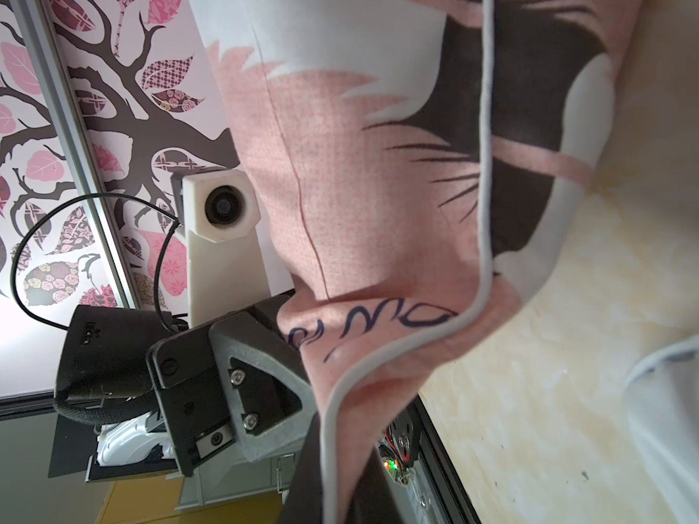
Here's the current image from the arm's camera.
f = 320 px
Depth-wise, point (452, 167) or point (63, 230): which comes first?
point (452, 167)
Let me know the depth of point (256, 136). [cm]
about 10.7cm
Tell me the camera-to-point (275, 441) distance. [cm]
about 13.8cm
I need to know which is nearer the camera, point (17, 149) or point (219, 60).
point (219, 60)
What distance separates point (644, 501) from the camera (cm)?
about 12.4cm
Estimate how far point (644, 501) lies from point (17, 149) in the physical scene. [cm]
about 76.4cm
